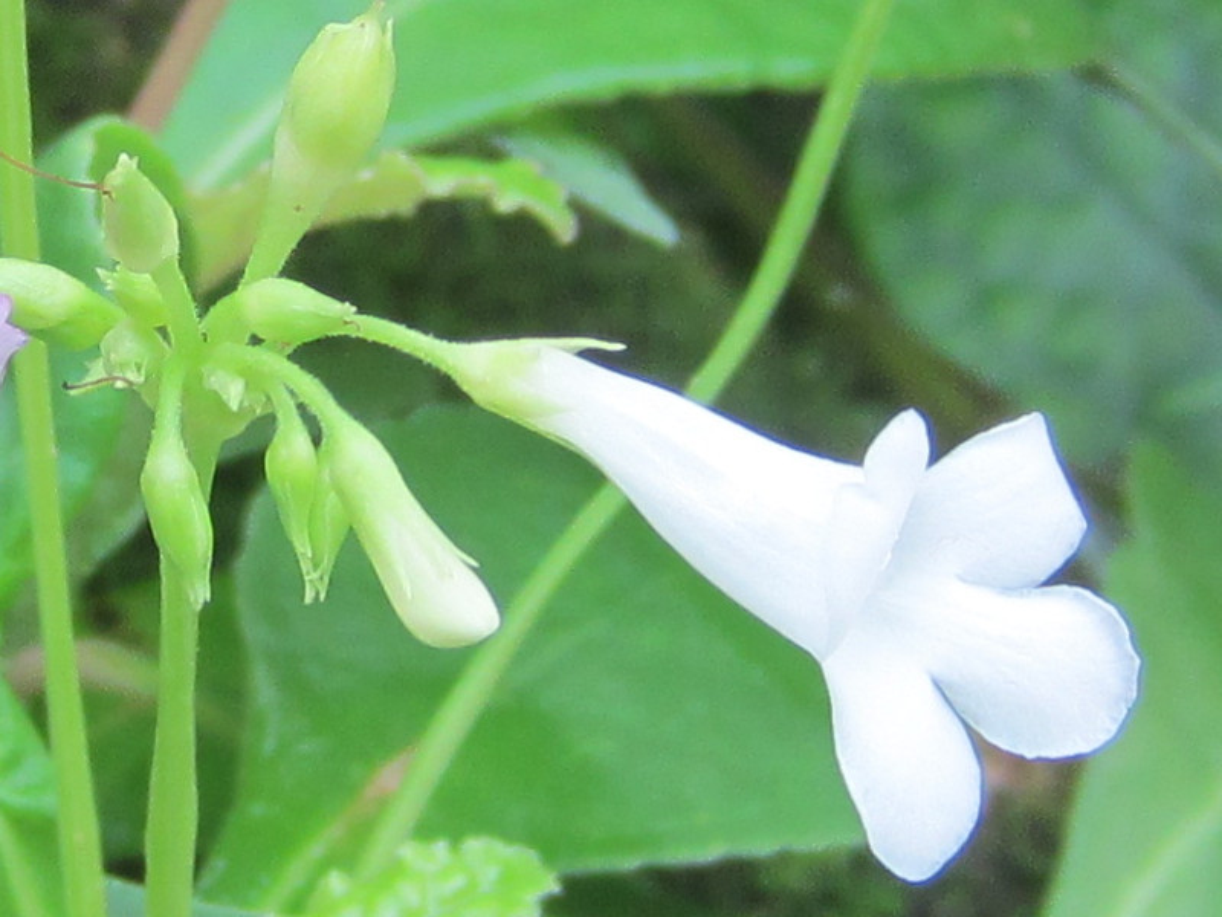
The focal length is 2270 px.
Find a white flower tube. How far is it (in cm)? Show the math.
Location: (863, 581)
Endpoints: (491, 343), (1114, 734)
Apparent size = sqrt((1114 - 491)^2 + (734 - 343)^2) = 736 px
Actual size: about 3.5 cm
Distance = focal length * actual size / apparent size = 2270 * 3.5 / 736 = 10.8 cm
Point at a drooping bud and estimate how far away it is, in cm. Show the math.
Location: (405, 543)
Endpoints: (329, 427), (471, 642)
Apparent size = sqrt((471 - 329)^2 + (642 - 427)^2) = 258 px
Actual size: about 1.2 cm
Distance = focal length * actual size / apparent size = 2270 * 1.2 / 258 = 10.6 cm
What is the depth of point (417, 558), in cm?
10.2
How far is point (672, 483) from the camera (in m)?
0.108
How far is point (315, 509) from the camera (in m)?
0.105
